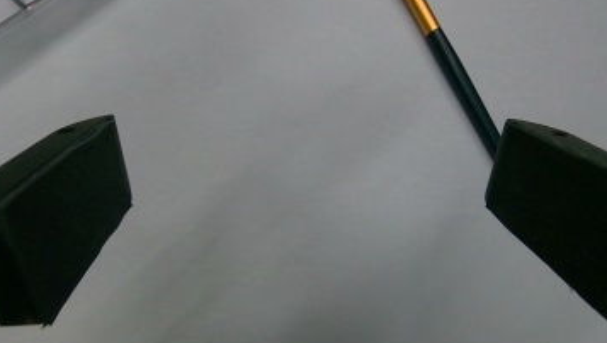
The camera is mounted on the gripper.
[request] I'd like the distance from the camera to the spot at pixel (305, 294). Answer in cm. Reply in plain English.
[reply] The camera is 15.1 cm from the spot at pixel (305, 294).
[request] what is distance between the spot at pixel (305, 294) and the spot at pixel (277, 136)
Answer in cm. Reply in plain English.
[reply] Close to 6.7 cm.
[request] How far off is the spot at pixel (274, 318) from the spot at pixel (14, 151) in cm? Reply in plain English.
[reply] Somewhere around 13.2 cm.
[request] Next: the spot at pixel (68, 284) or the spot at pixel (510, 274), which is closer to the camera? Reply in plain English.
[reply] the spot at pixel (68, 284)
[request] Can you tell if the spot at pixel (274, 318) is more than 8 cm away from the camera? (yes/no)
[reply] yes
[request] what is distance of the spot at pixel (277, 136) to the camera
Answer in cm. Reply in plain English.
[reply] The depth is 16.2 cm.
